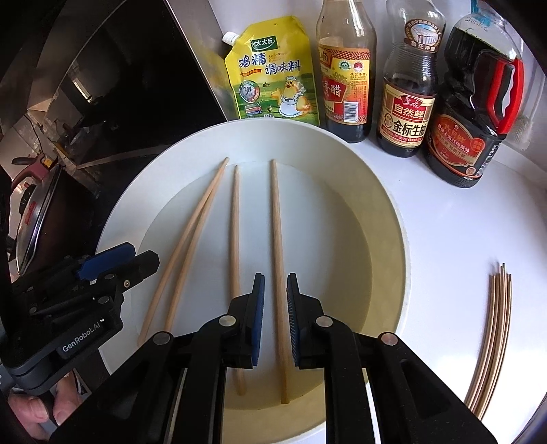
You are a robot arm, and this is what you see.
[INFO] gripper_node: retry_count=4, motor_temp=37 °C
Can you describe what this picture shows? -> A black gripper is held over a large pale bowl with wooden chopsticks in it, with dark sauce bottles and a yellow pouch behind it on a white surface.
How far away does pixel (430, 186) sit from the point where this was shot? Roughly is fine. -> 20cm
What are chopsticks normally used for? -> Picking up and eating food
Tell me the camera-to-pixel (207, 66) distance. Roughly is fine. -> 20cm
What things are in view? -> Bowl, chopsticks, bottles, yellow pouch, black gripper, hand
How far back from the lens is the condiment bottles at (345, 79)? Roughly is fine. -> 17cm
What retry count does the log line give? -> The log line gives a retry count of 4.
